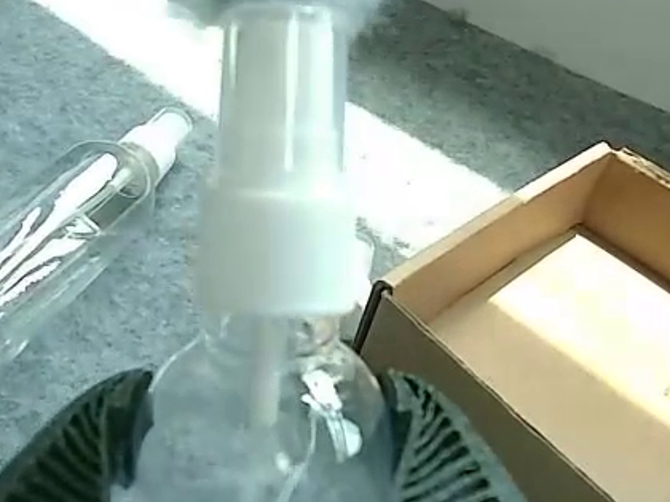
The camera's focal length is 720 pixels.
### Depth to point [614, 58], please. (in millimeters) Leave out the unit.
444

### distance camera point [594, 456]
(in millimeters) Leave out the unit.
247

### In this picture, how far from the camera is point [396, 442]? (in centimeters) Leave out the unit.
11.4

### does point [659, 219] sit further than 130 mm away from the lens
Yep

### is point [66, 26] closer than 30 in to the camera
Yep

